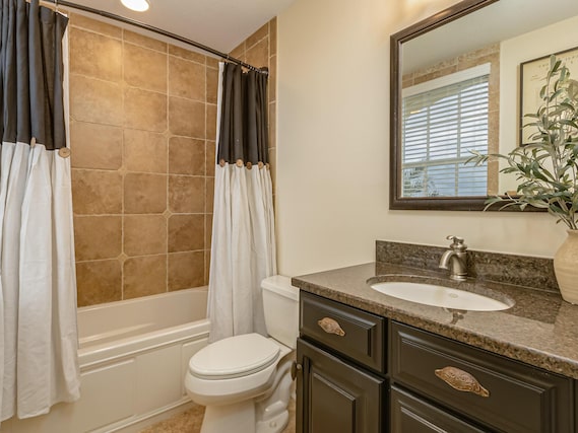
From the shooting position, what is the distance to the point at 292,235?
200 centimetres

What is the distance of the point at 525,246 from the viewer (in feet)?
3.36

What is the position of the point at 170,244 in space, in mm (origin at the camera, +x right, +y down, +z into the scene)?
(-962, 230, 2437)

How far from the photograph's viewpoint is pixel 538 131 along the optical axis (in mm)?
925

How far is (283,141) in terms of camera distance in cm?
206

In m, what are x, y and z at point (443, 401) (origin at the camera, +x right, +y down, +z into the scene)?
(0.35, 0.42, 0.69)

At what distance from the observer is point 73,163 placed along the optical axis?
203cm

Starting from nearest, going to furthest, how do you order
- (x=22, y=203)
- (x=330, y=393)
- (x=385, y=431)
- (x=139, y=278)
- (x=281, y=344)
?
(x=385, y=431) < (x=330, y=393) < (x=22, y=203) < (x=281, y=344) < (x=139, y=278)

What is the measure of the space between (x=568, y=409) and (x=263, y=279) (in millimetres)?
1598

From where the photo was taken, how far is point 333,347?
96cm

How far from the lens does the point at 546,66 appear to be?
988 millimetres

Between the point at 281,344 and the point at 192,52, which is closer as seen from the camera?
the point at 281,344

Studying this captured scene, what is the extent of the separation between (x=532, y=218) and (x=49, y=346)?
6.68 feet

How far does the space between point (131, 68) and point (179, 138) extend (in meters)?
0.58

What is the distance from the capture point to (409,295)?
113 cm

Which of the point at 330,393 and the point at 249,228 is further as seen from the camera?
the point at 249,228

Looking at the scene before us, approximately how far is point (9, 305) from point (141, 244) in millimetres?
1005

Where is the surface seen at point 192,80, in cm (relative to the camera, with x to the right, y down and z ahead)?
(-80, -113, 250)

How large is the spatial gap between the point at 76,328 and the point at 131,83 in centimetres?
171

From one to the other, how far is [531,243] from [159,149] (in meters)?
2.35

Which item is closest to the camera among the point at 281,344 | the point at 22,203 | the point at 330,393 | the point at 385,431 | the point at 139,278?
the point at 385,431

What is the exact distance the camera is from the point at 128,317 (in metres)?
2.23

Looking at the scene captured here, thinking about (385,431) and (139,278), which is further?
(139,278)
